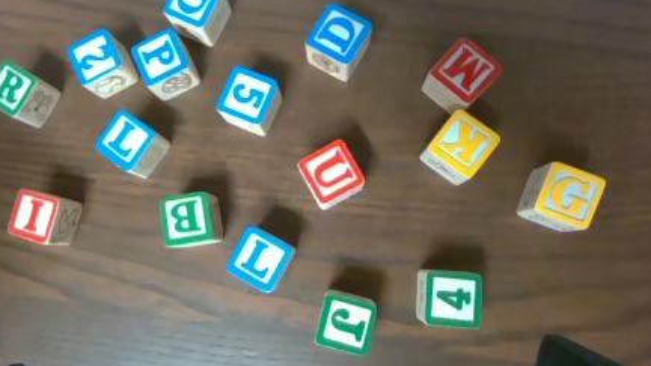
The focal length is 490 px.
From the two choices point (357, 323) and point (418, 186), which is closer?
point (357, 323)

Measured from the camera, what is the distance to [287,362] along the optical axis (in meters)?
0.305

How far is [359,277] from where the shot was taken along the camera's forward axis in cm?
31.1

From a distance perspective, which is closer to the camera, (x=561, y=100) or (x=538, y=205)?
(x=538, y=205)

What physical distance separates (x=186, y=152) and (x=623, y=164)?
275mm

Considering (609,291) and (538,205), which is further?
(609,291)

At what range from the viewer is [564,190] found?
11.29 inches

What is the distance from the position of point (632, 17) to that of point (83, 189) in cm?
37.3

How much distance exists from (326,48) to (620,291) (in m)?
0.228

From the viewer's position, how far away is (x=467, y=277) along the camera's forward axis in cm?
28.0

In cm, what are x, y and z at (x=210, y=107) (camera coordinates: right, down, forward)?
(-7.9, -5.1, 33.0)

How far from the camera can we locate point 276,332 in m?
0.307

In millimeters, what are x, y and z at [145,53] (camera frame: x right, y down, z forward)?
(-114, -82, 304)

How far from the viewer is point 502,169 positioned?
1.050ft

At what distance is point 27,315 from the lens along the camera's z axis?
1.021 ft

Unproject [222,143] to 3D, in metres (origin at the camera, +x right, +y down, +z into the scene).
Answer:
(-0.070, -0.026, 0.326)

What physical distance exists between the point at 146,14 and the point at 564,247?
315 mm

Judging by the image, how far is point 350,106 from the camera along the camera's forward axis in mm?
328

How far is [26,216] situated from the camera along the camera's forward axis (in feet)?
0.953

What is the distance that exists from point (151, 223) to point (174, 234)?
41 mm

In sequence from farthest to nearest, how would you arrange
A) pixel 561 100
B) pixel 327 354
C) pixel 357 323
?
1. pixel 561 100
2. pixel 327 354
3. pixel 357 323

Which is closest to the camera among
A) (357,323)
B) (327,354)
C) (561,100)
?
(357,323)

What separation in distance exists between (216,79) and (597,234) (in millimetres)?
260
